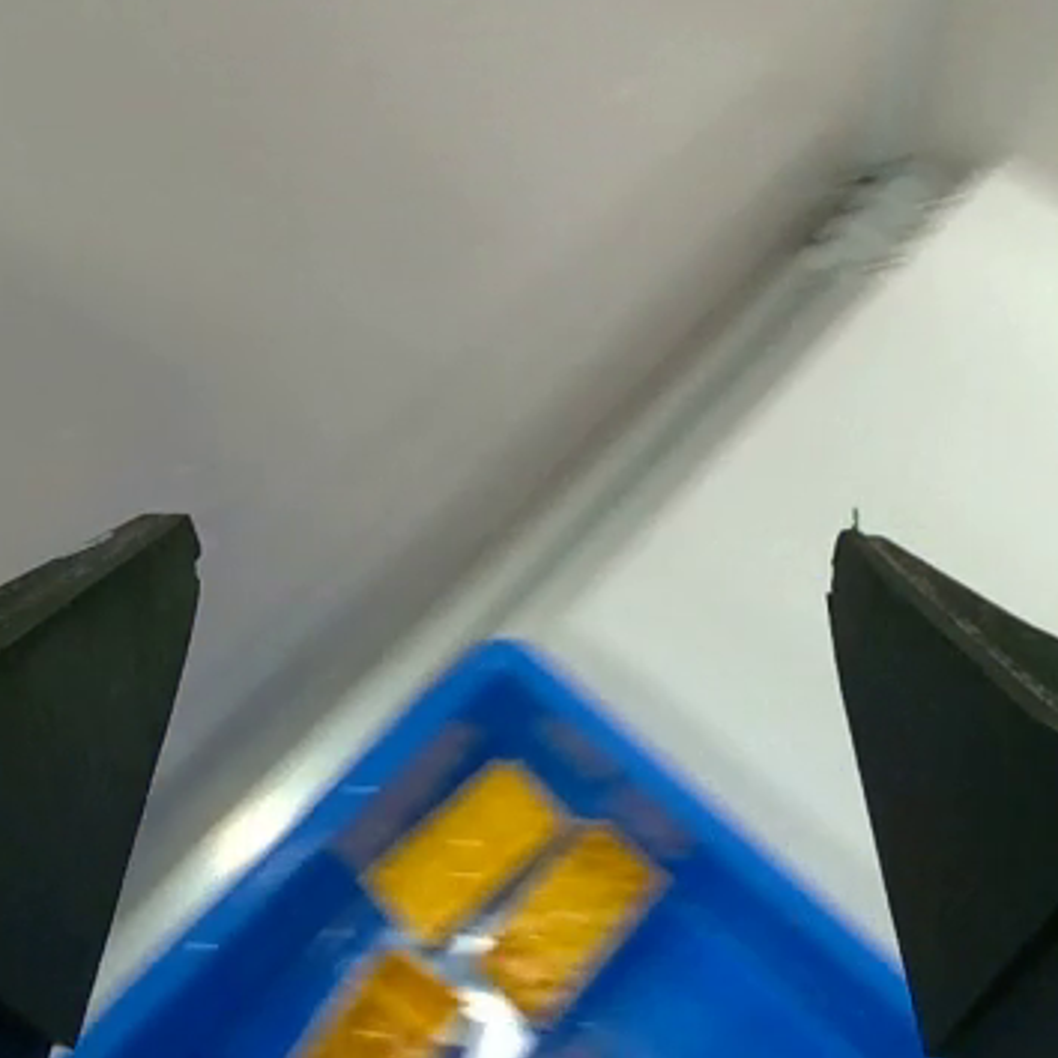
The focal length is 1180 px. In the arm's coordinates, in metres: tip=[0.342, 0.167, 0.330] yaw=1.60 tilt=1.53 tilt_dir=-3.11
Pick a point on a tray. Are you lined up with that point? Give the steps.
Tray: at (793, 1011)
Where the gripper would land if lowered straight down: (497, 1008)
Gap right in the picture ~ 0.100 m
Gap up in the picture ~ 0.003 m
Picture right, in the arm's axes = (cos(yaw), sin(yaw)) = (cos(1.60), sin(1.60)) = (-0.029, 1.000)
Picture up, in the arm's axes = (-sin(yaw), cos(yaw)) = (-1.000, -0.029)
Move = gap right * picture right + gap up * picture up = 0.100 * (-0.029, 1.000) + 0.003 * (-1.000, -0.029) = (-0.006, 0.100) m
New position = tip + move = (0.342, 0.167) + (-0.006, 0.100) = (0.336, 0.267) m
Distance to move = sqrt((-0.006)**2 + 0.100**2) = 0.100 m
Lined up (within 0.02 m)? 0.100 >= 0.02, so no
